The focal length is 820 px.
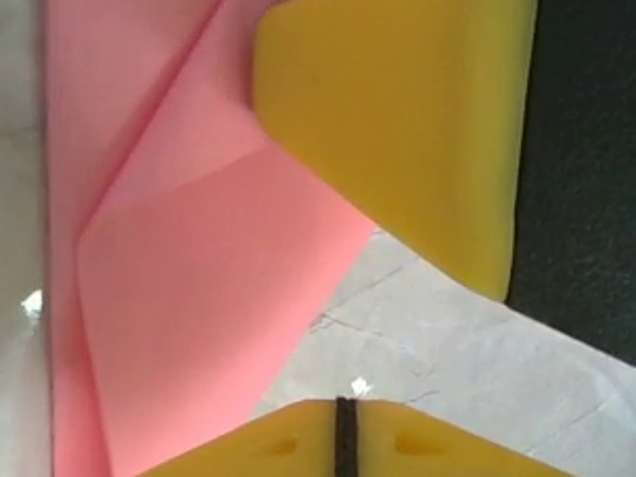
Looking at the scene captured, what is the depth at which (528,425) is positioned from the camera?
221 mm

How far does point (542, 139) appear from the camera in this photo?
0.072m

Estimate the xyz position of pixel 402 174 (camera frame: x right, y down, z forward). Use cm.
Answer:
(0.9, -0.7, 8.3)

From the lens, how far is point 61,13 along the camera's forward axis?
8.7 centimetres

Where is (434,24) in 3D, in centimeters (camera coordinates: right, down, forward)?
(1.1, -2.0, 7.5)

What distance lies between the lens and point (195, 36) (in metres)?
0.100

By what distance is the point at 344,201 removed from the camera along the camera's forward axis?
132 millimetres

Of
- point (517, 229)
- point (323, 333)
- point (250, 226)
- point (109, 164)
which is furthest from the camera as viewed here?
point (323, 333)

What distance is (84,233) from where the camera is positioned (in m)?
0.101

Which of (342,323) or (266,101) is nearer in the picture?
(266,101)

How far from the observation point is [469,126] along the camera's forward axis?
0.074 meters

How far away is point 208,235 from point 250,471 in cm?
4.5

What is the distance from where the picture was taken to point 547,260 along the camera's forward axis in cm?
7.6

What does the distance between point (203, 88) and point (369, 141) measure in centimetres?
2.8

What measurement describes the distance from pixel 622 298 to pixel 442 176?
0.020 meters

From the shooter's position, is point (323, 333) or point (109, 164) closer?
point (109, 164)

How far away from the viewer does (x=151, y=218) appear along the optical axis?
0.107 m

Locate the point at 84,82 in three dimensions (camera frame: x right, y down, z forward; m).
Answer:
(-0.026, -0.018, 0.092)

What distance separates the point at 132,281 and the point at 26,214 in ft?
0.062

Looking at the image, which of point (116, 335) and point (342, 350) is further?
point (342, 350)

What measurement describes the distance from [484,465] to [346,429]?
0.047 feet

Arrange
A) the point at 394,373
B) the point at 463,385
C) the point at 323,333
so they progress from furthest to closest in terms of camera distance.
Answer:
the point at 463,385, the point at 394,373, the point at 323,333
